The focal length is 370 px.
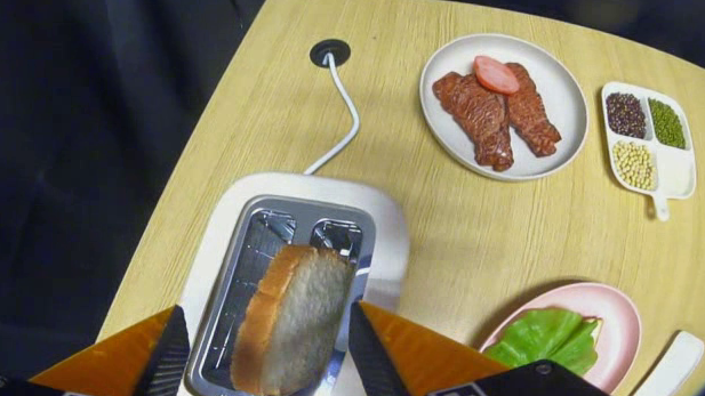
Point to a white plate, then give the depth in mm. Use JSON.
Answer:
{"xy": [557, 85], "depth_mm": 408}

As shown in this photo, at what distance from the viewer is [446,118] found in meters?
0.421

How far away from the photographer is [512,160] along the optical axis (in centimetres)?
37.7

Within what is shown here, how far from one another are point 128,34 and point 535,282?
0.877 m

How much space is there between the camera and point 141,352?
9.8 cm

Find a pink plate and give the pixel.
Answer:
[619, 318]

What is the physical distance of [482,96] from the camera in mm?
396

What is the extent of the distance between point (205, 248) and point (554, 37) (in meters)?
0.556

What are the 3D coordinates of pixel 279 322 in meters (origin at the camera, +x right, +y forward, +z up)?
(-0.029, 0.152, -0.062)

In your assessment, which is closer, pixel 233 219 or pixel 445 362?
pixel 445 362

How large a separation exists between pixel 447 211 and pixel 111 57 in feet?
2.530

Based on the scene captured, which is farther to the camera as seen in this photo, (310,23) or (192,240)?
(310,23)

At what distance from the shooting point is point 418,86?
452mm

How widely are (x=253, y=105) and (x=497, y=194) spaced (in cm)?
33.6

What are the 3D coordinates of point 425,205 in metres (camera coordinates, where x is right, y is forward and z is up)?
(0.079, 0.396, -0.011)

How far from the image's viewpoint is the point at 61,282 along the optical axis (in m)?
0.609

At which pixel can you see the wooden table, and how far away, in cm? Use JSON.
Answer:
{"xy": [505, 233], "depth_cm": 37.3}

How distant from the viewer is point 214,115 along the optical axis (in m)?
0.481

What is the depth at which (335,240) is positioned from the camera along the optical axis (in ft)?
0.726

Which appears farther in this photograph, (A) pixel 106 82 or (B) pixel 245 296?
(A) pixel 106 82
